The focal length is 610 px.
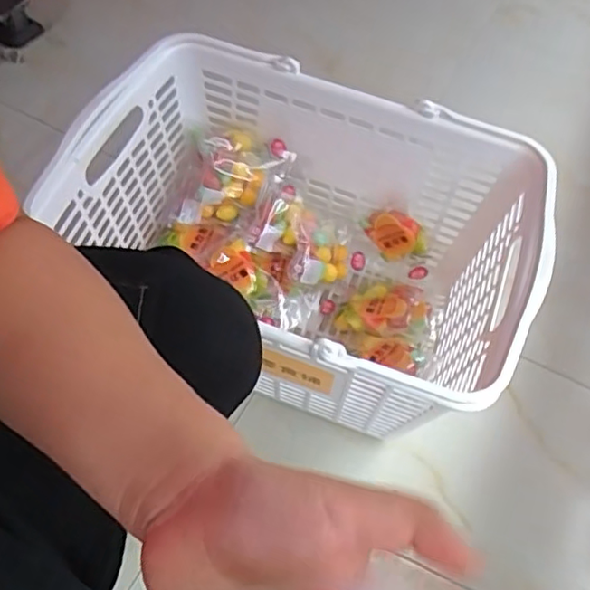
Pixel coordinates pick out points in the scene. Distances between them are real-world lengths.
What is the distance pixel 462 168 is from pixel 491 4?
619 millimetres

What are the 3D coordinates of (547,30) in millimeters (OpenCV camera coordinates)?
(452, -474, 1085)

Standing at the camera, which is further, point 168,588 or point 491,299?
point 491,299

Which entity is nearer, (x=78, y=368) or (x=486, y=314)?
(x=78, y=368)

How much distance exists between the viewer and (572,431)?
680mm

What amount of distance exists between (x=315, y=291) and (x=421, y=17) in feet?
2.076

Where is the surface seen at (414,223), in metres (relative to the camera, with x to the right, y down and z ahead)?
(0.139, -0.083, 0.704)

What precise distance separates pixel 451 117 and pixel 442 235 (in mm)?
146

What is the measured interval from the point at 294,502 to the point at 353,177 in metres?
0.548

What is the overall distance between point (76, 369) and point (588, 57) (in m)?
1.127

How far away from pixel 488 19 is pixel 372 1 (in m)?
0.215

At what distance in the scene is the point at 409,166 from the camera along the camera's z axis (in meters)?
0.663

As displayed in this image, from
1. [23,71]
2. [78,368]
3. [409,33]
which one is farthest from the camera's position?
[409,33]

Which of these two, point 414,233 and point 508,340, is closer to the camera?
point 508,340

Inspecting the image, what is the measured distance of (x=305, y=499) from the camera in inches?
8.05

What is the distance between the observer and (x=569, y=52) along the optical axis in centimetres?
108.4

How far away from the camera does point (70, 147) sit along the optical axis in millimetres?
552

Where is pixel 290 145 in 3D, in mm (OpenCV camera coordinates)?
(-5, -175, 707)

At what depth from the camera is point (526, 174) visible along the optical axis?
595 millimetres

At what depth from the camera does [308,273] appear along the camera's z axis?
2.260 feet

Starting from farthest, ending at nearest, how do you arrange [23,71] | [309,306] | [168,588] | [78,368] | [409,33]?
[409,33] → [23,71] → [309,306] → [78,368] → [168,588]

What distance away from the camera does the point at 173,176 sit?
73.7 centimetres

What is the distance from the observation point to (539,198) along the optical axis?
564 millimetres
